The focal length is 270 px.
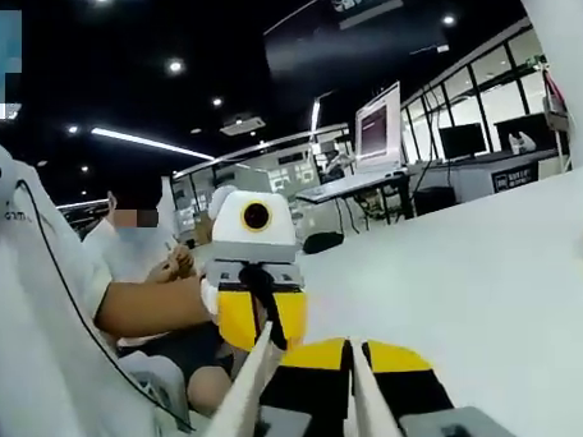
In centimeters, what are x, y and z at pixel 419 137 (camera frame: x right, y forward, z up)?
(267.6, 508.4, 176.7)

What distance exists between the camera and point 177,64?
2.73 metres

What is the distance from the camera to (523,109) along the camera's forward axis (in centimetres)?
231.7

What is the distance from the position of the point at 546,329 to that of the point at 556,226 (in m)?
0.29

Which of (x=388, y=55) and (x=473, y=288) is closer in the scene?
(x=473, y=288)

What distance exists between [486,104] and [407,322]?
4349mm

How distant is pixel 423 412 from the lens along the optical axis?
0.177 ft

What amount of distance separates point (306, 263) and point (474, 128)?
2.77m

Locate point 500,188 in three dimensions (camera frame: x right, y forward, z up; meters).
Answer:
(1.595, 1.616, 0.242)

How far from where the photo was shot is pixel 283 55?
82.6 centimetres

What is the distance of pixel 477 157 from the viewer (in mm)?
2155

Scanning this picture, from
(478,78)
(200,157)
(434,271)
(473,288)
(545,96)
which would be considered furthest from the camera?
(200,157)

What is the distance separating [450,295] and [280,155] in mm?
5326

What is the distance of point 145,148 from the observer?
15.600ft

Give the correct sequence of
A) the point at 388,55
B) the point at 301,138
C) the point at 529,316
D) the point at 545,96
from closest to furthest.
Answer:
the point at 529,316, the point at 388,55, the point at 545,96, the point at 301,138

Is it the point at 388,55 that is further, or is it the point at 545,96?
the point at 545,96

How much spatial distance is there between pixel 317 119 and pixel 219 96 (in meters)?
2.10

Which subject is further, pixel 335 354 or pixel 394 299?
pixel 394 299

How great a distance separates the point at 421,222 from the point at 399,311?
389 mm

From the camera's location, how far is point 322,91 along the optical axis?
0.78 m

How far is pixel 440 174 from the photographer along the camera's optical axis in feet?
7.67

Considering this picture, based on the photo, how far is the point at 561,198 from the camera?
0.38m

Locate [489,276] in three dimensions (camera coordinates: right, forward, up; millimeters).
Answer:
(232, 253, -72)
